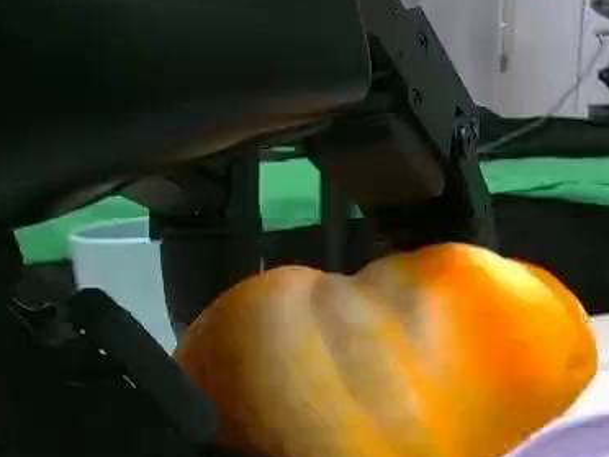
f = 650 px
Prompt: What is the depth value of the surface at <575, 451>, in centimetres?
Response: I'd say 25.1 centimetres.

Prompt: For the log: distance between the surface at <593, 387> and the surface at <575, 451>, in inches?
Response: Somewhere around 4.5 inches.

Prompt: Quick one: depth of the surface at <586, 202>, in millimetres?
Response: Close to 498 millimetres.

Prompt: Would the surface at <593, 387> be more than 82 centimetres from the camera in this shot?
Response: no

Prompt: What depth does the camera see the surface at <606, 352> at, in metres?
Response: 0.401 metres from the camera.

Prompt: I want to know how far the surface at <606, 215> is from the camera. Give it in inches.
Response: Around 19.5 inches.

